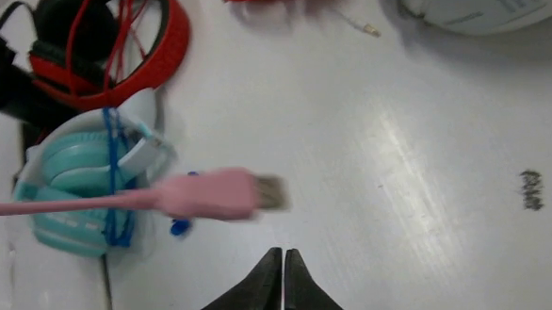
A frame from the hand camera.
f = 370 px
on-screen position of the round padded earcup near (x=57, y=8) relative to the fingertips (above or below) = above
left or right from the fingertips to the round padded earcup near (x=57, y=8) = left
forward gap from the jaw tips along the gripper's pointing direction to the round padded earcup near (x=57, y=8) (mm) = 355
